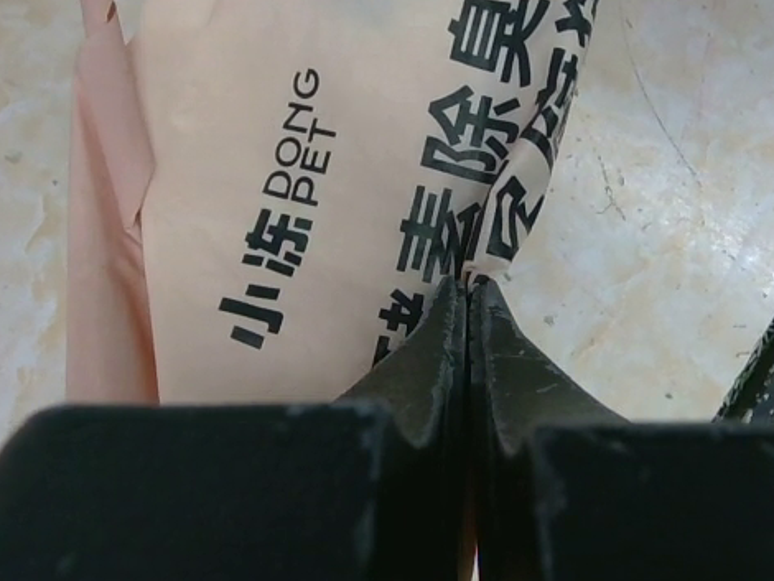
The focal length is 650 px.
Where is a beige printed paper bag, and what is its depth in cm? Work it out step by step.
Pixel: (351, 65)
Opposite edges: (77, 102), (566, 114)
Size in pixels = sqrt((566 - 77)^2 + (114 - 102)^2) = 489 px
Actual size: about 11.6 cm
Depth = focal length * actual size / size in pixels = 650 * 11.6 / 489 = 15.4 cm
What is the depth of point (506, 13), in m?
0.16
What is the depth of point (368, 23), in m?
0.16
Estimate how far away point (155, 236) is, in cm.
14.2
